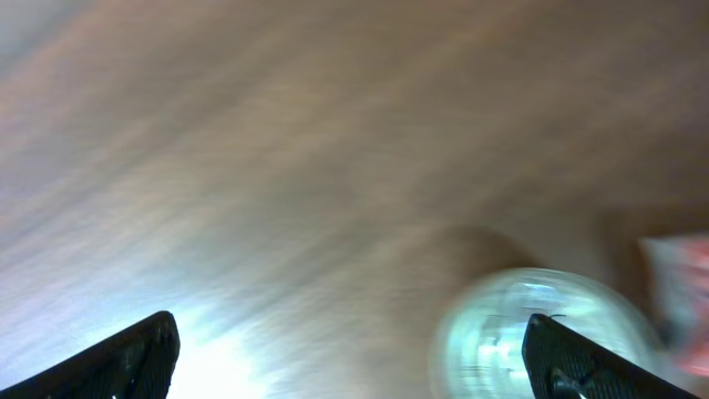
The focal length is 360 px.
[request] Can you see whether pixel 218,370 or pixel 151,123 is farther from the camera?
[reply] pixel 151,123
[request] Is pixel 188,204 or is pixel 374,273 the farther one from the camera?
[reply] pixel 188,204
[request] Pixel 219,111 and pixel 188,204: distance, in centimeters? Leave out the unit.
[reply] 6.0
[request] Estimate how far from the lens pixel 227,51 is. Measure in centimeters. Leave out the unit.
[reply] 22.8
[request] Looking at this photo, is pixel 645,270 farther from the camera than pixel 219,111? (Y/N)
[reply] N
